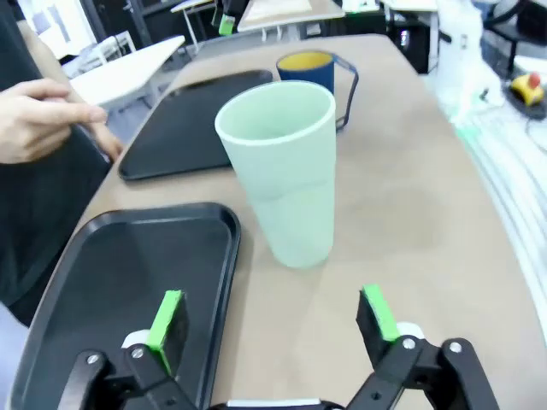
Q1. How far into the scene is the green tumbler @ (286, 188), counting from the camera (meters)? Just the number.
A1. 0.215

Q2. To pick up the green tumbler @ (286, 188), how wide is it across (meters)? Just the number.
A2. 0.075

